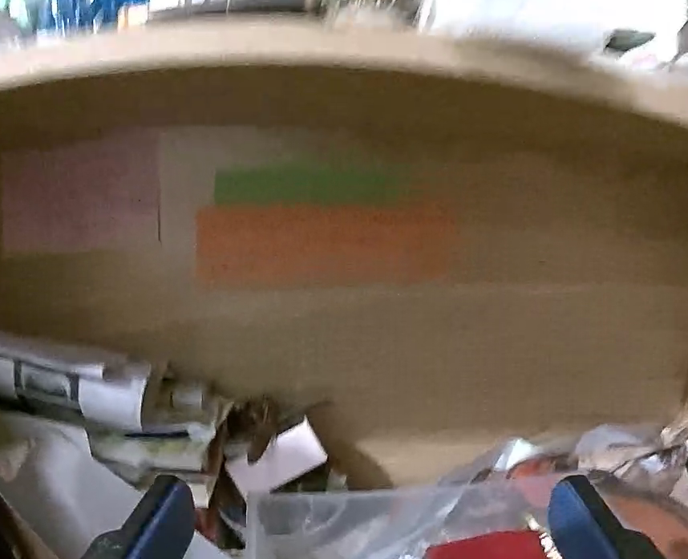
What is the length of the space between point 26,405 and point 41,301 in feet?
0.45

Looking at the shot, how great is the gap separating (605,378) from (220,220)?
1.312ft

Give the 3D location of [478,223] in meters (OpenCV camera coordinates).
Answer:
(0.111, -0.049, 0.400)

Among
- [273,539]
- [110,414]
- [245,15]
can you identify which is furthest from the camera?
[273,539]

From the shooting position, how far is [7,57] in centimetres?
13.8

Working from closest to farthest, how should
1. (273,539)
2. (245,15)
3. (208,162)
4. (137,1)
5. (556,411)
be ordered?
(245,15), (137,1), (273,539), (208,162), (556,411)

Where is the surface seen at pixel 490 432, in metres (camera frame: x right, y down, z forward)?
(0.142, 0.146, 0.445)

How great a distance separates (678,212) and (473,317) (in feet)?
0.83

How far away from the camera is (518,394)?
440 mm

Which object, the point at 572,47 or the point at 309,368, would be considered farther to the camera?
the point at 309,368

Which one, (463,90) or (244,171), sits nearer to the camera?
(463,90)

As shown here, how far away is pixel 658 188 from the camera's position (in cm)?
41.0

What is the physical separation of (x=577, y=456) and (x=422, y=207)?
1.045ft

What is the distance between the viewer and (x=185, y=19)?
14.9 centimetres

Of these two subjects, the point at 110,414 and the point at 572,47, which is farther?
the point at 110,414

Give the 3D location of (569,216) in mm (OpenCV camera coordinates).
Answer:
(200, -61, 408)

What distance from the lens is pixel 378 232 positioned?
1.284ft

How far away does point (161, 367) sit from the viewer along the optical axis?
0.38 metres

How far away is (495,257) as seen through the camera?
0.41 metres

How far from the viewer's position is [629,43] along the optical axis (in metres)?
0.19

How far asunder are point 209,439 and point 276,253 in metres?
0.15

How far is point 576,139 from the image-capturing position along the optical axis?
34.6 cm

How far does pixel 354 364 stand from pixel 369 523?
0.438ft
